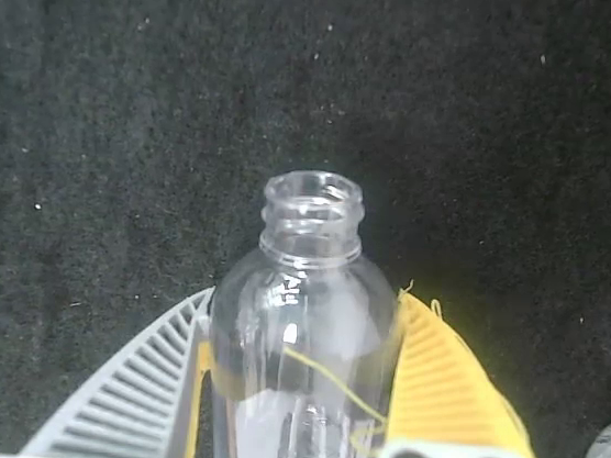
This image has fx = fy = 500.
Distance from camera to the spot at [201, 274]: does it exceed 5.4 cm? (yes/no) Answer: Yes
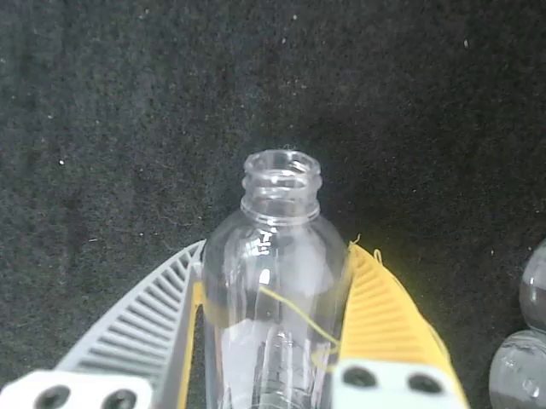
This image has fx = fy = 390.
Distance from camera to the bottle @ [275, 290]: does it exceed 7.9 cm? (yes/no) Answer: Yes
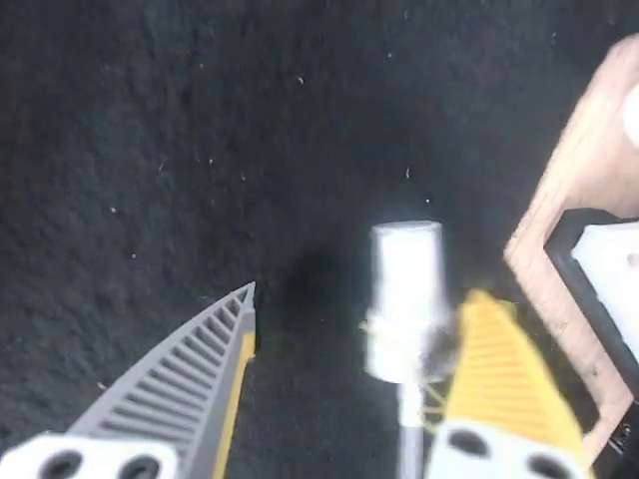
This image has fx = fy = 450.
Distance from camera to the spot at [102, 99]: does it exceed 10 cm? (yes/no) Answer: Yes
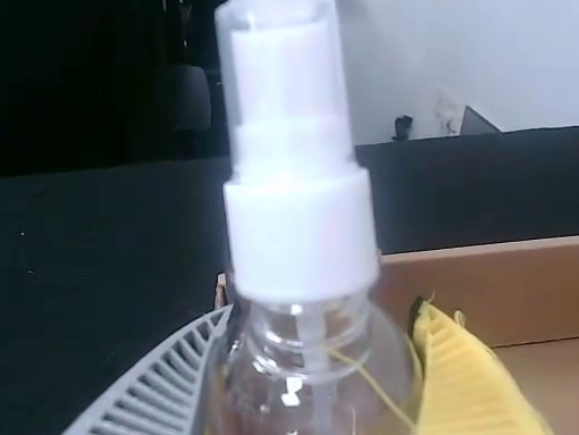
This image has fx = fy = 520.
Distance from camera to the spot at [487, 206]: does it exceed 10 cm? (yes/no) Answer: Yes
